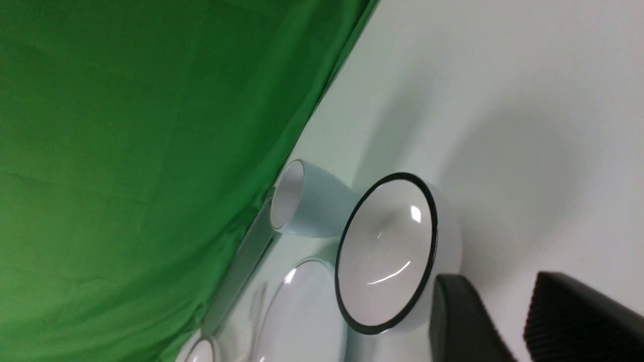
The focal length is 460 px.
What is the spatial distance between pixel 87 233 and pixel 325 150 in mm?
416

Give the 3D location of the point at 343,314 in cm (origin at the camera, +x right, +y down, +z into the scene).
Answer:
(0.9, 8.9, 32.1)

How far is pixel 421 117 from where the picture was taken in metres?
0.418

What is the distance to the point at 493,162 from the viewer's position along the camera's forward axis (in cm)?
32.2

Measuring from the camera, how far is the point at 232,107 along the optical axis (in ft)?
2.129

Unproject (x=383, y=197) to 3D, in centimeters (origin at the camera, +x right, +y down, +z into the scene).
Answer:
(3.9, 0.6, 34.3)

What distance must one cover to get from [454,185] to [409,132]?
3.66 inches

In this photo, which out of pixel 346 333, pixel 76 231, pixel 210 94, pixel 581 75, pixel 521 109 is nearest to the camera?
pixel 581 75

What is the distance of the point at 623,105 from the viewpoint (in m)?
0.250

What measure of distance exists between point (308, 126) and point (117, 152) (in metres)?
0.275

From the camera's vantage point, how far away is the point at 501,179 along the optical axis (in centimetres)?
31.1

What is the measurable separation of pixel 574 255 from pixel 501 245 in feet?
0.165

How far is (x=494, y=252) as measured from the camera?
29.7 centimetres

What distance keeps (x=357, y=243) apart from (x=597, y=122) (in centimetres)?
18.2

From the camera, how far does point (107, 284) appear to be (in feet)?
2.562

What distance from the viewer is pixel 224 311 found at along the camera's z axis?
726 mm

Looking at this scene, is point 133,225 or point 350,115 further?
point 133,225

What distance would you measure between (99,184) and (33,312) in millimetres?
301

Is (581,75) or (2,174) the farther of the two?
(2,174)

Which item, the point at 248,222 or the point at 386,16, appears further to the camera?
the point at 248,222

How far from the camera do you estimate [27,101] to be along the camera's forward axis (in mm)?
599

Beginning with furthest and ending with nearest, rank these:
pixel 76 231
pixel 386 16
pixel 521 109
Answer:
pixel 76 231
pixel 386 16
pixel 521 109

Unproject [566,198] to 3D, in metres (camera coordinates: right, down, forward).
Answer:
(0.135, 0.005, 0.264)
